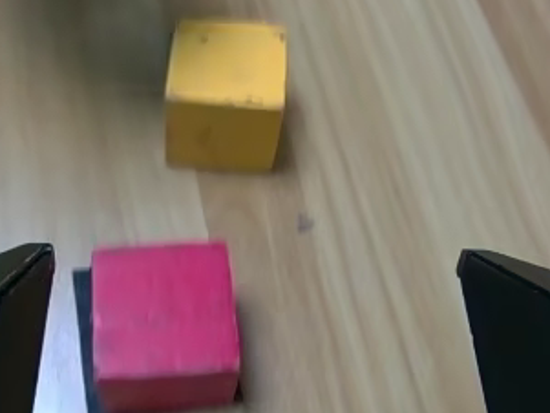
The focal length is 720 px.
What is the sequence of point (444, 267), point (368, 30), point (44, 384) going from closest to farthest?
point (44, 384)
point (444, 267)
point (368, 30)

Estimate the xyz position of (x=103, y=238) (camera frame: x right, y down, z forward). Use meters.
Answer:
(-0.059, 0.011, 0.245)

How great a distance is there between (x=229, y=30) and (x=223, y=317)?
10.9 cm

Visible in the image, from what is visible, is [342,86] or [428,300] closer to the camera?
[428,300]

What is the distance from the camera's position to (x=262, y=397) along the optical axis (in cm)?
22.3

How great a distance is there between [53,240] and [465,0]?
0.663 ft

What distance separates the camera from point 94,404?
0.707 feet

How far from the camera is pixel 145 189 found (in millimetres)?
257

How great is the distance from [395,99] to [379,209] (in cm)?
5.2

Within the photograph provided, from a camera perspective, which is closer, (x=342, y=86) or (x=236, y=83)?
(x=236, y=83)

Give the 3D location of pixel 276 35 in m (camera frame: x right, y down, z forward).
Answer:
(0.000, -0.060, 0.258)

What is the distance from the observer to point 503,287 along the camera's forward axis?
119 mm

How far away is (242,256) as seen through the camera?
24.7 cm

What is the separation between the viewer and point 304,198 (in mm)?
263

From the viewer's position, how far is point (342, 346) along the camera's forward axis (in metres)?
0.235

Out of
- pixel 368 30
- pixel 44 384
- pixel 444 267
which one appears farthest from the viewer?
pixel 368 30

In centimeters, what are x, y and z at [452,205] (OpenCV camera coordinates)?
(6.3, 0.0, 26.7)

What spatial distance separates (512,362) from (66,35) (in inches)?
9.14

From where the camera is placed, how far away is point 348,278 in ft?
0.813

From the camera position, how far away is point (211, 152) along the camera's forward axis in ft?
0.842

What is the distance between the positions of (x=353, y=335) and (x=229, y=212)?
60mm

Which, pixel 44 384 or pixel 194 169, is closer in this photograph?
pixel 44 384

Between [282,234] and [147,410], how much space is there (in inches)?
3.06
